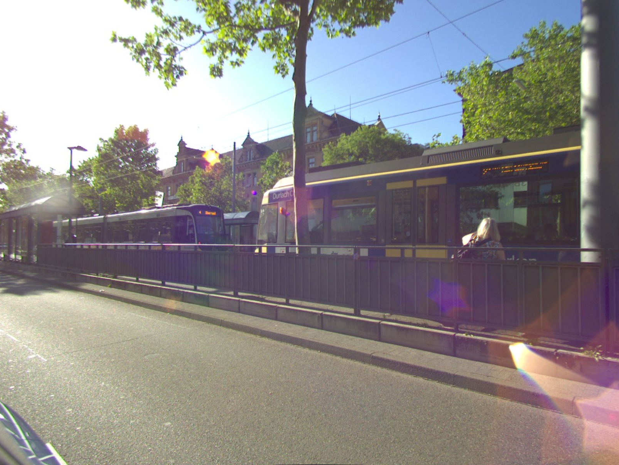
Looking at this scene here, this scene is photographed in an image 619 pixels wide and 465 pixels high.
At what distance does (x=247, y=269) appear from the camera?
702cm

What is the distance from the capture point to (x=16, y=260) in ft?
65.0

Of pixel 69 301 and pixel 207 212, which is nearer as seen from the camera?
pixel 69 301

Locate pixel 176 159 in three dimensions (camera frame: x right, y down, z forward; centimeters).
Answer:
(-2609, -1398, 7662)

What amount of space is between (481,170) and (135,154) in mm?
36415

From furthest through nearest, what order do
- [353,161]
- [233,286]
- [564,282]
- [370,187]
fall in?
1. [353,161]
2. [370,187]
3. [233,286]
4. [564,282]

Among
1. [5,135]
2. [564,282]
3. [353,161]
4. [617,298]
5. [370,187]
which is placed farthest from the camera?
[5,135]

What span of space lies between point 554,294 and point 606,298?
412 mm

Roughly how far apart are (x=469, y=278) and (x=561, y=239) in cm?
364

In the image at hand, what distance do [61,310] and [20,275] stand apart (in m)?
10.2

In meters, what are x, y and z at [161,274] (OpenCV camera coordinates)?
(-3.46, 0.97, 9.18)

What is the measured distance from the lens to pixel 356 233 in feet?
33.3

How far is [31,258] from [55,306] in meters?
11.3

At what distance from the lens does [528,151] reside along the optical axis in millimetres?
7321

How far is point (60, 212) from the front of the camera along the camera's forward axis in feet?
57.9

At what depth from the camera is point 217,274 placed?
765cm

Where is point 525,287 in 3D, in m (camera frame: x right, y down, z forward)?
(2.21, 0.54, 3.88)

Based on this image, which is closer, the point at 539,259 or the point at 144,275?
the point at 539,259

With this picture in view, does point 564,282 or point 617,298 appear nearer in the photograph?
point 617,298

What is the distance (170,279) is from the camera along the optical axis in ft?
29.2

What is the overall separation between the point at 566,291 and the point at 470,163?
4.75 metres

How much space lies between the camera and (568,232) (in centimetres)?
673

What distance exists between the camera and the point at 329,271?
5.67m
